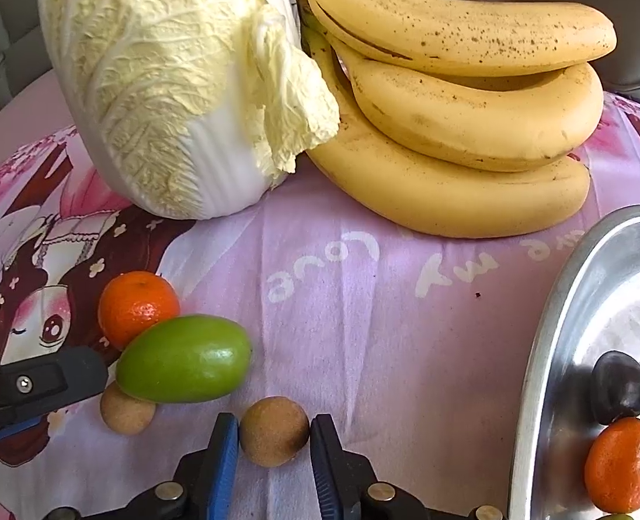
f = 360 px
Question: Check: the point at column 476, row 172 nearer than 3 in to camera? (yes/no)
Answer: No

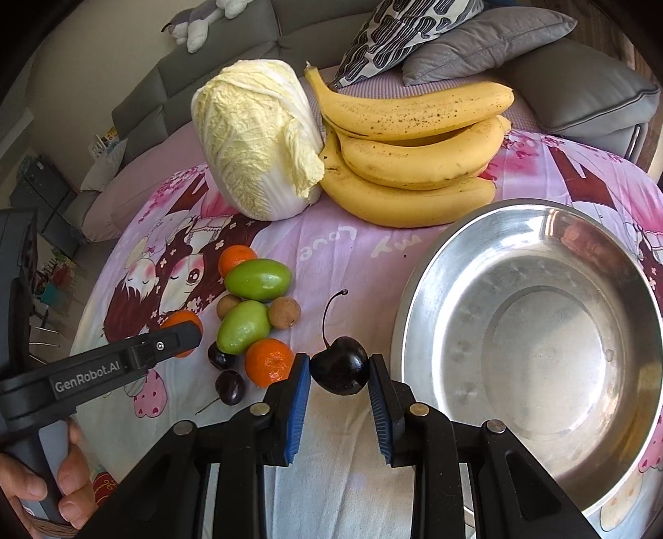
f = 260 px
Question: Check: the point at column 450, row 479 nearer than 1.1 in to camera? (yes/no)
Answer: No

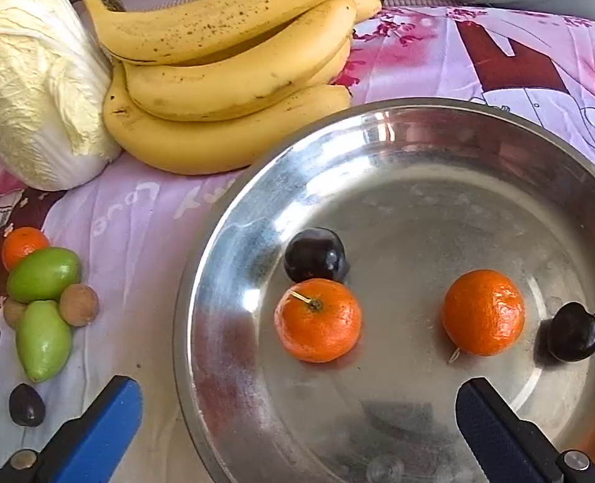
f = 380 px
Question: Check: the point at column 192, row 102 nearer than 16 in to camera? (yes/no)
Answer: Yes

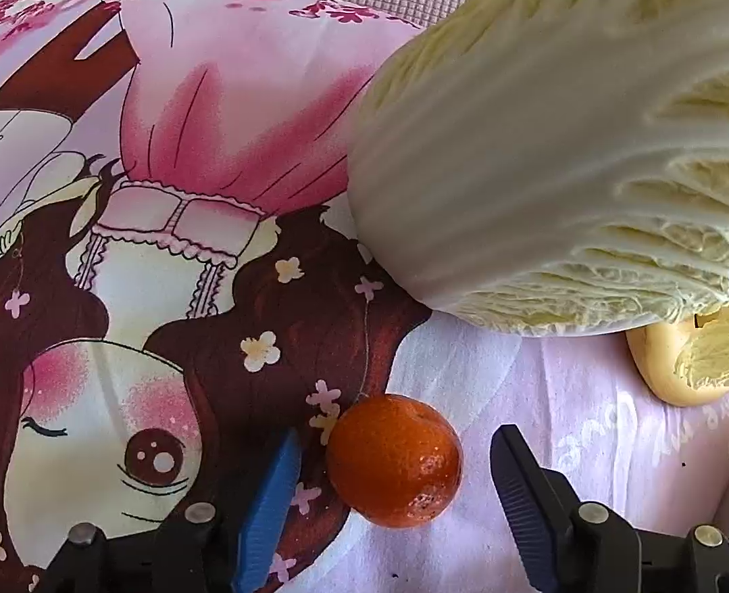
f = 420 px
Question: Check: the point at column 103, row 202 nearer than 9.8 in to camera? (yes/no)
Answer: Yes

